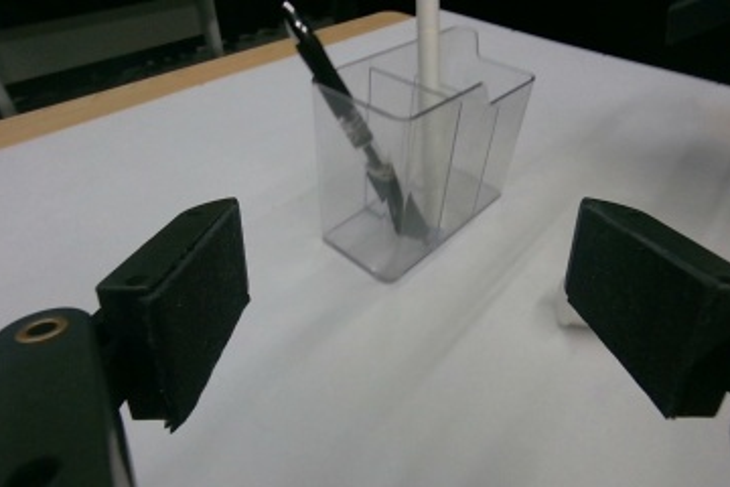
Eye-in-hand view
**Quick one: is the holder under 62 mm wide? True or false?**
false

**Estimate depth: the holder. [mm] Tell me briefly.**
207 mm.

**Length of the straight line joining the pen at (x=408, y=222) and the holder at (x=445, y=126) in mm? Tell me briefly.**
About 51 mm.

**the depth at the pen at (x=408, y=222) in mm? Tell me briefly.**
229 mm or so.

